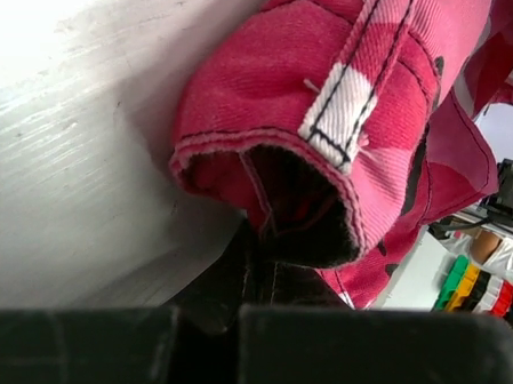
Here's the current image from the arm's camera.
how much left or right till im lined up with the fabric at <322, 122>
(Unit: inches) Leave out the unit. Use signs: + is right.
+0.4
